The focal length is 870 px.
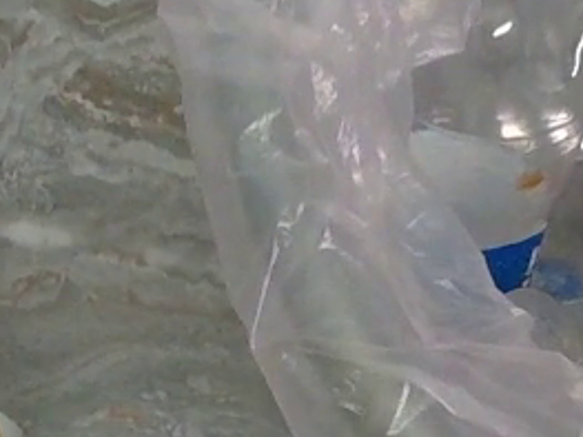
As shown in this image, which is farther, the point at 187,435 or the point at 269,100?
the point at 187,435

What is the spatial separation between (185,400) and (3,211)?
12.3 cm

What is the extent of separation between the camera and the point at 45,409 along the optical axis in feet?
1.236

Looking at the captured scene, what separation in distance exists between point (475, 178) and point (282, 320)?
124 mm

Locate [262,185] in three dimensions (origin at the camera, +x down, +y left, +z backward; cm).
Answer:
(-0.4, 0.3, -10.2)

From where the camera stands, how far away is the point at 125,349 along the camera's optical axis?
38.9 cm

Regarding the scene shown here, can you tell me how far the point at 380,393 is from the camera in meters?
0.091

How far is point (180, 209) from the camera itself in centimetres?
42.2

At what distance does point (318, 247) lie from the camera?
99mm

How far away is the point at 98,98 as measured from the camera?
0.451 meters

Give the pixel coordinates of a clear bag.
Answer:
[366,12]

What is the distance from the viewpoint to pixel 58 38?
46.9 centimetres

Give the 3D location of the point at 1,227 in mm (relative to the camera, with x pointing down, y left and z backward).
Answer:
(3, 129, -415)

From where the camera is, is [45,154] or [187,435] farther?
[45,154]

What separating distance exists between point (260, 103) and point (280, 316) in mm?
27

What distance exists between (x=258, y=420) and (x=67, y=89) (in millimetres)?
194

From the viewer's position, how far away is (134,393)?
38.0 cm

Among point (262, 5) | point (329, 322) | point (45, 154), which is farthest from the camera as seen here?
point (45, 154)
